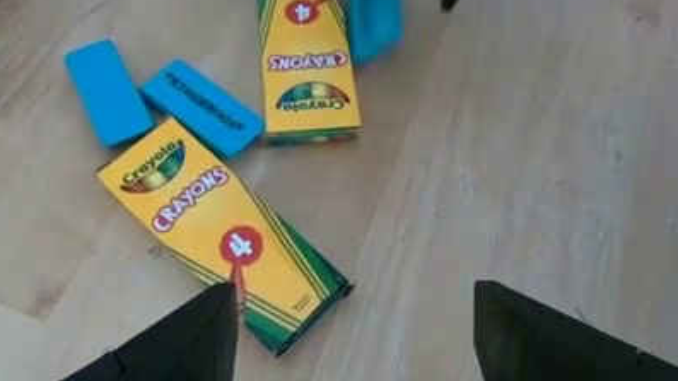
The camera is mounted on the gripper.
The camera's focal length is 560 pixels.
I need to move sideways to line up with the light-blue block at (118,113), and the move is 0.08 metres left.
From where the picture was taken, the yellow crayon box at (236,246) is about 0.19 metres away.
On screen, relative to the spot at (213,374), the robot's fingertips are higher.
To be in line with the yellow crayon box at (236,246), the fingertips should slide 0.03 metres left.
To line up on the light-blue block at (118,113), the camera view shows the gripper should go up.
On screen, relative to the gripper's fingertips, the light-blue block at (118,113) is higher.
